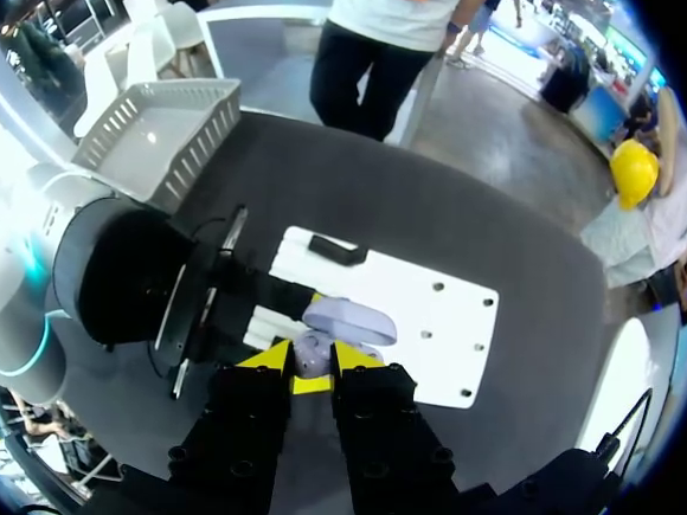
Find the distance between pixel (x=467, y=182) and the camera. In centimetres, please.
~35 cm.
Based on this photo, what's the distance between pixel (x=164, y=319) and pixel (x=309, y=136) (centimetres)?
~33 cm.
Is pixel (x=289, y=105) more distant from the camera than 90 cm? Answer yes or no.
Yes.
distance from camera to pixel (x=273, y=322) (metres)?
~0.27 m.
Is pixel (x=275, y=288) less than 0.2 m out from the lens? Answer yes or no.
Yes.
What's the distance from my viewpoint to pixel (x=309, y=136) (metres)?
~0.35 m.
